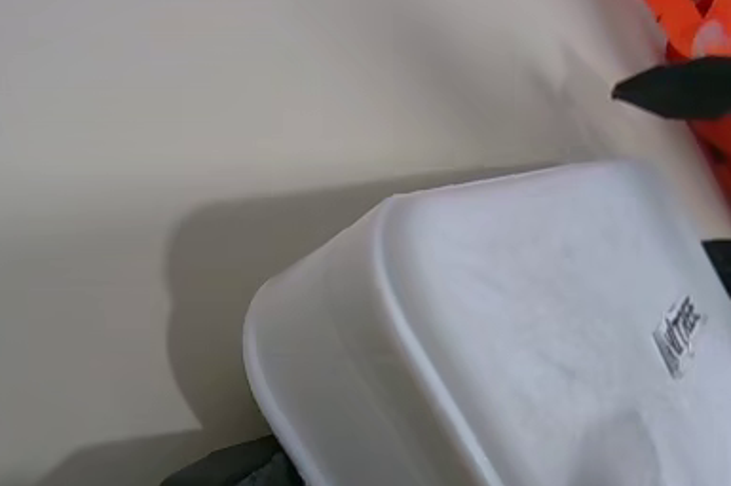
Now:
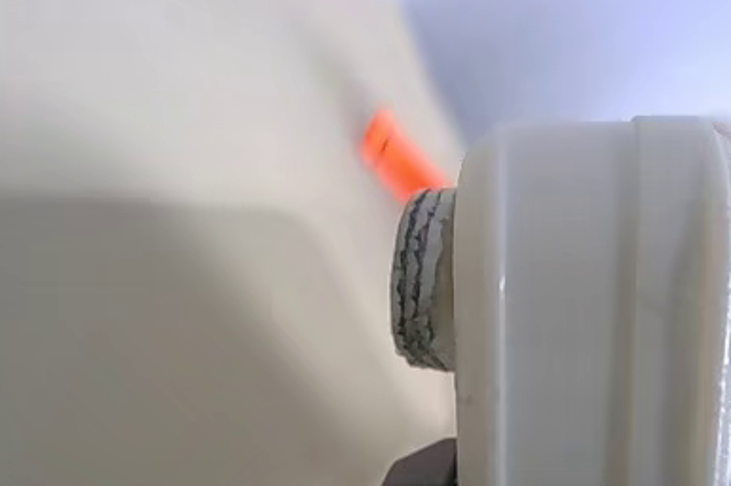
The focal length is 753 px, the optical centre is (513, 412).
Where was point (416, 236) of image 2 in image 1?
moved
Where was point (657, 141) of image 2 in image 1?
moved
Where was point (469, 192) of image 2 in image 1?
moved
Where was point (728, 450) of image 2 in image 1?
moved
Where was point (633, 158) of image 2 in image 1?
moved
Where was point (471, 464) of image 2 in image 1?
moved
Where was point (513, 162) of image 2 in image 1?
moved
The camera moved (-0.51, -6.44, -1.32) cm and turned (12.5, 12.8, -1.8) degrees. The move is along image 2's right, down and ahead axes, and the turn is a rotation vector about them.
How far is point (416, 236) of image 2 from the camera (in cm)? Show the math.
Same point in image 1: it moved, so can't triangulate
Estimated depth ≈ 8.1 cm
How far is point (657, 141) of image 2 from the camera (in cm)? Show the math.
Same point in image 1: it moved, so can't triangulate
Estimated depth ≈ 6.9 cm
